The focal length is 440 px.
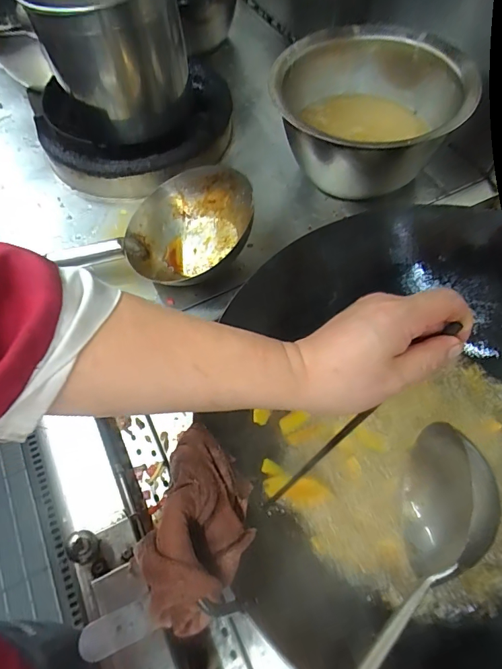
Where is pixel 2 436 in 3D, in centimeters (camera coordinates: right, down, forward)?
(-15.8, 6.5, 27.7)

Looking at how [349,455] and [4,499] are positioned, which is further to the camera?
[4,499]

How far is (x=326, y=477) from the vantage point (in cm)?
46.0

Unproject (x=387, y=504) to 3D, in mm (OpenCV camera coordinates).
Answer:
(143, 178, 455)

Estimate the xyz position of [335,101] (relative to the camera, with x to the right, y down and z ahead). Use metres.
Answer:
(0.150, -0.413, 0.772)

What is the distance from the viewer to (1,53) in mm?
866

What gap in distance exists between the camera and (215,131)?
782mm

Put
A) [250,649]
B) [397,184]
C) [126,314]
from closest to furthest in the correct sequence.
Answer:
[126,314]
[250,649]
[397,184]

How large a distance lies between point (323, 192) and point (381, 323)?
512 mm

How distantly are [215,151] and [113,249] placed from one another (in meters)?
0.29

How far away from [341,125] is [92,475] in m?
1.11

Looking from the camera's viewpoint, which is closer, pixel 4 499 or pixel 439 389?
pixel 439 389

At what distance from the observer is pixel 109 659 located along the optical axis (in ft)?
1.26

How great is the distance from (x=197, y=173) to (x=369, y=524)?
0.54 meters

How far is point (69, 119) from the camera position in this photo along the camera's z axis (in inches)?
30.22

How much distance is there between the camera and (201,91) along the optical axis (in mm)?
861

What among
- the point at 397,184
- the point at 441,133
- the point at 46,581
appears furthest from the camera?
the point at 46,581

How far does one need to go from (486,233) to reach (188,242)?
42.1 centimetres

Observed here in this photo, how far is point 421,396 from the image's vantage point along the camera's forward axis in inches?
20.38

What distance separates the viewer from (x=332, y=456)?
1.577 ft

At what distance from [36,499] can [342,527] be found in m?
1.11

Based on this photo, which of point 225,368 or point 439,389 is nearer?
point 225,368

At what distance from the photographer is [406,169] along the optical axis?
2.215 ft
